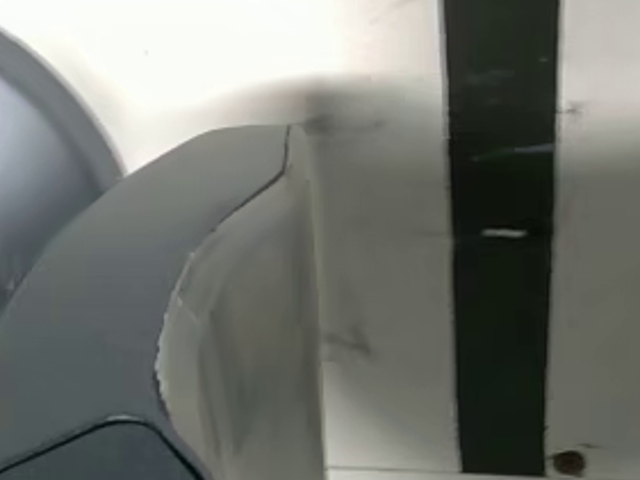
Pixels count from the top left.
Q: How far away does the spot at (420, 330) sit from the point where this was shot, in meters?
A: 0.192 m
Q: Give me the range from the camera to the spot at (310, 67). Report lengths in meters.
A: 0.161 m
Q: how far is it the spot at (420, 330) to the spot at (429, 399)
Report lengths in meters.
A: 0.020 m
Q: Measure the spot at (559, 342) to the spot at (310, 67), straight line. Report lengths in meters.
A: 0.079 m
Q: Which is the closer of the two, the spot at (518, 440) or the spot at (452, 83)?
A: the spot at (452, 83)
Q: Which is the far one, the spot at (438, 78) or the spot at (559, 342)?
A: the spot at (559, 342)
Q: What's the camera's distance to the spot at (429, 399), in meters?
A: 0.202 m
